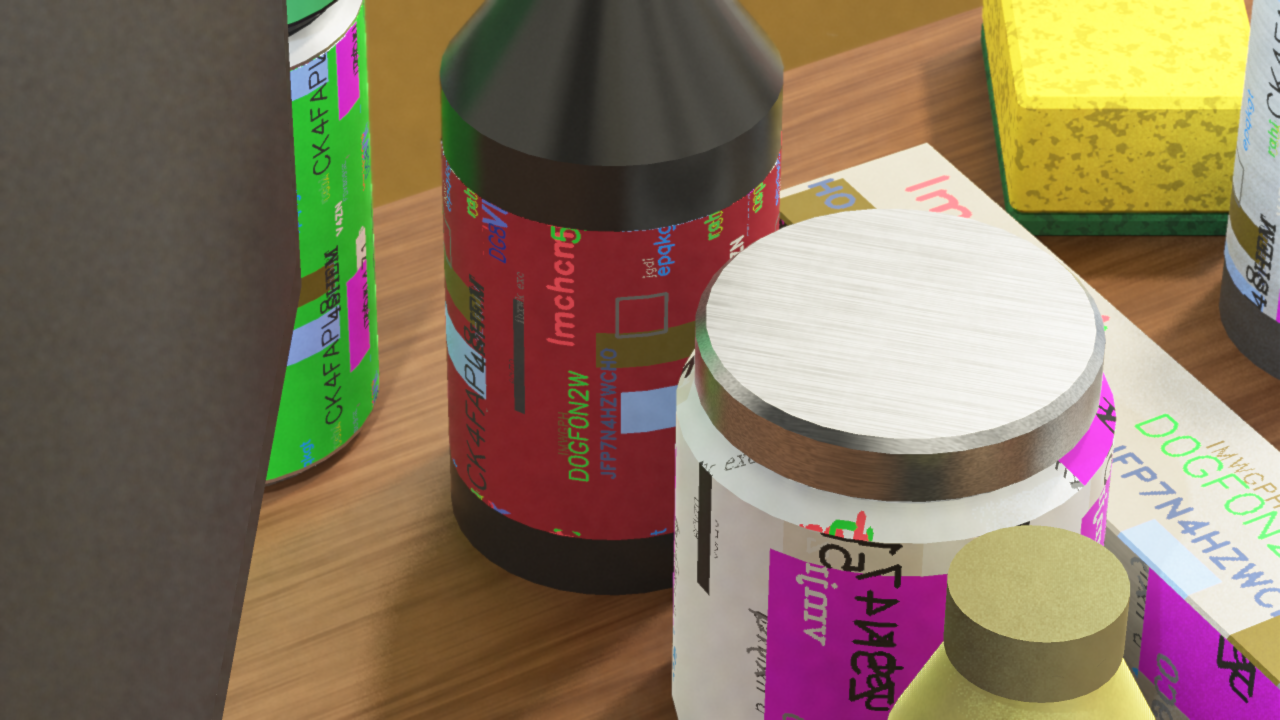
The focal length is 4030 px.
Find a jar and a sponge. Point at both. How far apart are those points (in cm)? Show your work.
Jar: pixel (869, 451), depth ≈ 72.6 cm
Sponge: pixel (1116, 113), depth ≈ 92.5 cm
Gap in the image plane ≈ 10.0 cm
Depth gap = 92.5 - 72.6 = 19.9 cm
Total distance = √(gap in the image plane² + depth gap²) = √(10.0² + 19.9²) = 22.3 cm
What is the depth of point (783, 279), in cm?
76.5
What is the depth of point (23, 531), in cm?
45.1
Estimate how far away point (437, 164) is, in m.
2.64
